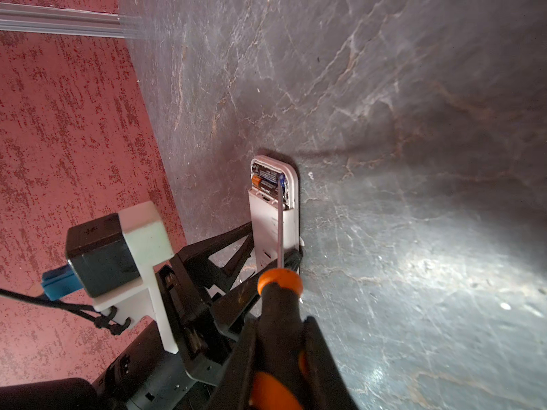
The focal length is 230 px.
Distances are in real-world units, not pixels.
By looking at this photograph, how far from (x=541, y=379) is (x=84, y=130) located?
77.5cm

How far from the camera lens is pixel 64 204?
0.546 m

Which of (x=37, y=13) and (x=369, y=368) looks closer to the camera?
(x=369, y=368)

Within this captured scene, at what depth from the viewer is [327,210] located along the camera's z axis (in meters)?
0.160

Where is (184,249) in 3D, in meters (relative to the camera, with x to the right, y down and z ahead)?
(-0.082, 0.039, 0.216)

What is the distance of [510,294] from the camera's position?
0.295 ft

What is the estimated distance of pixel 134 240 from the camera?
0.125m

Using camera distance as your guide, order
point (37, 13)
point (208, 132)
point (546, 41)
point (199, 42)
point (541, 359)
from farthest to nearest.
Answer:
point (37, 13) → point (208, 132) → point (199, 42) → point (541, 359) → point (546, 41)

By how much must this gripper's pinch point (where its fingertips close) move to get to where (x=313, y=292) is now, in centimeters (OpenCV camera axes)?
(3.5, 2.3, 10.7)

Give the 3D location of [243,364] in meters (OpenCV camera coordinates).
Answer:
(-0.008, 0.041, 0.065)

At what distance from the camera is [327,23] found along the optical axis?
119 mm

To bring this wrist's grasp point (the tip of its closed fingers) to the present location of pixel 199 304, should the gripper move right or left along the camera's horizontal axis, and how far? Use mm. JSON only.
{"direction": "left", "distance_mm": 54}

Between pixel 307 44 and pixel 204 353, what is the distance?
0.625ft

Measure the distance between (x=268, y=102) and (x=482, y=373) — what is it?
19.3 cm

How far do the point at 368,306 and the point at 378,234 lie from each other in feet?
0.173

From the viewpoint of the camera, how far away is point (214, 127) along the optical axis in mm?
274

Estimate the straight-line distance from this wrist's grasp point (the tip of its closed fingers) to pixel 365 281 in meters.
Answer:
0.080

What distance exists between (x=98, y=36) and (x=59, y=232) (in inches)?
18.25

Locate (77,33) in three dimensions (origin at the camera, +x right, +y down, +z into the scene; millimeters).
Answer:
(-472, -388, 553)

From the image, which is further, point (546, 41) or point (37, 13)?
point (37, 13)

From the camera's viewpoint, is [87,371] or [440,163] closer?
[440,163]

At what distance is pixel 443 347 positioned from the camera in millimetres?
119

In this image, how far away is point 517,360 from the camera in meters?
0.095

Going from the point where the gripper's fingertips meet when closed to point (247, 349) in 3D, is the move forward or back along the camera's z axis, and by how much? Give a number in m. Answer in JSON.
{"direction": "back", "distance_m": 0.026}

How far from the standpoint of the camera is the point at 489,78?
7.7cm

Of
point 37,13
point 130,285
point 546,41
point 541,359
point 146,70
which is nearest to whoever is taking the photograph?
point 546,41

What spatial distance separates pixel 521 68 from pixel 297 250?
0.513 ft
